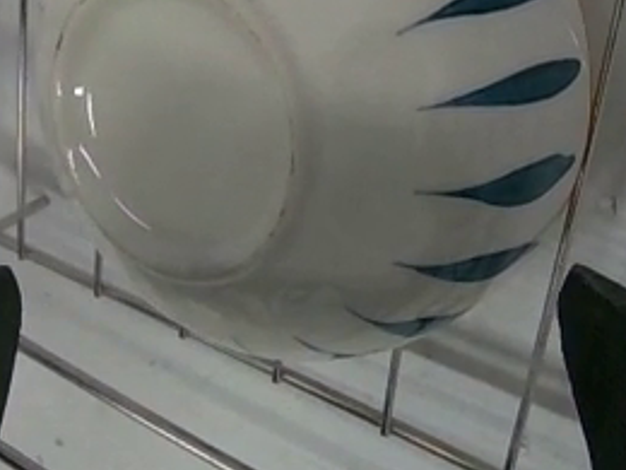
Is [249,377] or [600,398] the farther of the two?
[249,377]

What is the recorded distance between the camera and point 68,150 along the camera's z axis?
173 mm

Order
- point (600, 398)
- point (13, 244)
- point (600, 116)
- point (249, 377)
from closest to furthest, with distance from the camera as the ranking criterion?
point (600, 398), point (600, 116), point (249, 377), point (13, 244)

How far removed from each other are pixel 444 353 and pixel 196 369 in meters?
0.085

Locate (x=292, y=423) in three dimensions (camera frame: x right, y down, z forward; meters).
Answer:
(-0.006, 0.052, 0.272)

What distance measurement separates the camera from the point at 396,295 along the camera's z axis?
0.526ft

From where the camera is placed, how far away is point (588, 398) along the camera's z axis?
0.134 metres

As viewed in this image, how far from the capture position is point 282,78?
143 millimetres

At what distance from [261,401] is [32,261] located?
3.73 inches

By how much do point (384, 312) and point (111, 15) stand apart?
6.8 cm

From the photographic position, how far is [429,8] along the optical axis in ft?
0.467

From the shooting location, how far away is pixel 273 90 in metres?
0.144

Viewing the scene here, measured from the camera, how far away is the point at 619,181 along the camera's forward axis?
199 mm

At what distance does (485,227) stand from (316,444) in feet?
0.429

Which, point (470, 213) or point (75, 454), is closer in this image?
point (470, 213)

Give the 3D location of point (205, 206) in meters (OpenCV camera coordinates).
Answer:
(-0.018, -0.005, 0.159)

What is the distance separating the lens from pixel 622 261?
205 millimetres

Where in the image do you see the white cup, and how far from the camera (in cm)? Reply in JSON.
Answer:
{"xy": [309, 66], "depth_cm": 14.2}
